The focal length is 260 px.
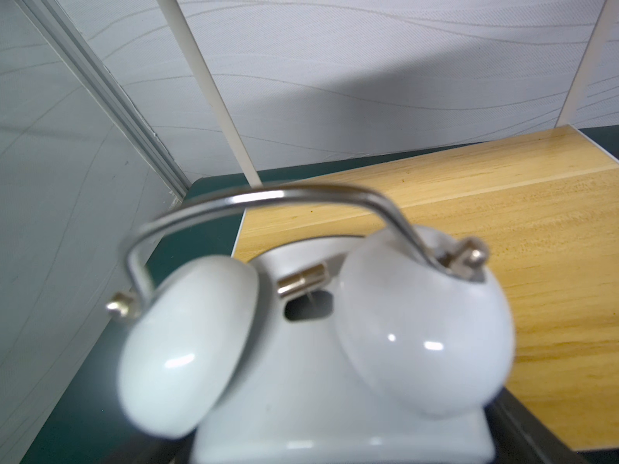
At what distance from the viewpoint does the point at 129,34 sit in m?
0.439

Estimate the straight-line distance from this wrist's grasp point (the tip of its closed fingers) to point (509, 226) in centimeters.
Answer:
15.2

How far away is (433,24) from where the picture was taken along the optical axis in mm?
363

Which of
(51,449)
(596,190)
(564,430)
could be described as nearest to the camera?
(564,430)

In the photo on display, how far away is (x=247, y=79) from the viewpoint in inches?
18.13

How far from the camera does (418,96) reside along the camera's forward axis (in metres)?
0.436

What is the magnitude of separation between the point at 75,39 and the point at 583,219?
0.682 m

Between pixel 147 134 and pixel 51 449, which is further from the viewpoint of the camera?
pixel 147 134

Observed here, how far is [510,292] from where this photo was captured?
14.0 centimetres

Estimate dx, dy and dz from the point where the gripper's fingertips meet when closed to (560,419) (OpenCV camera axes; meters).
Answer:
(0.093, 0.025, 0.008)

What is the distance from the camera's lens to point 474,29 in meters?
0.359

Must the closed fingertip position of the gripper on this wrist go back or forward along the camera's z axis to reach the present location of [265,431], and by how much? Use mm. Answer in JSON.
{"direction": "back", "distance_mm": 40}

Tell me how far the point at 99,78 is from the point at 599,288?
0.679 meters

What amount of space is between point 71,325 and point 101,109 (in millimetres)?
342

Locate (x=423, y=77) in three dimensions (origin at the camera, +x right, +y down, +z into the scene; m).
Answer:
(0.191, -0.240, 0.416)

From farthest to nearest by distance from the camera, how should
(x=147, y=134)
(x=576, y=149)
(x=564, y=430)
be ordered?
(x=147, y=134) > (x=576, y=149) > (x=564, y=430)

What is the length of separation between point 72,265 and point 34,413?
0.184 metres

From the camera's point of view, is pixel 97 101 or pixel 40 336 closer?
pixel 40 336

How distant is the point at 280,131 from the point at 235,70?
0.120m

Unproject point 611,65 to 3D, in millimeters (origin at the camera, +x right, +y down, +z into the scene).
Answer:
(471, -243, 360)

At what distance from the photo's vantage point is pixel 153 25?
0.424 metres

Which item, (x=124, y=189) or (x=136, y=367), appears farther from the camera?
(x=124, y=189)

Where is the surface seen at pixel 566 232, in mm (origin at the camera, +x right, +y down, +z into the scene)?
(164, 0, 151)

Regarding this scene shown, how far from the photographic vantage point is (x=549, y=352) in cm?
11.8

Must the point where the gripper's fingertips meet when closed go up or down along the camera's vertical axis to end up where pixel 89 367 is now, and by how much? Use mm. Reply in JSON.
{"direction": "down", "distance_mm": 121}

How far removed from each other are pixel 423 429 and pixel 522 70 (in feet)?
1.778

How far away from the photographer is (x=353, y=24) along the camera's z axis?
380mm
